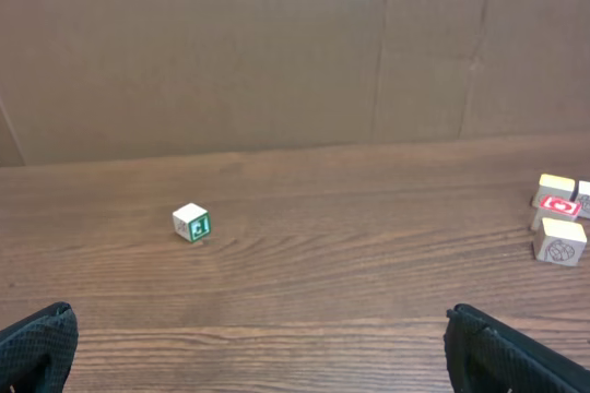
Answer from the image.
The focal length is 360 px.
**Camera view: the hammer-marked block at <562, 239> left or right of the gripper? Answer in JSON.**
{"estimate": "right"}

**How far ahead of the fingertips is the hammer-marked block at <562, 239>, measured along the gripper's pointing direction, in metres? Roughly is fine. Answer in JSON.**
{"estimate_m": 0.20}

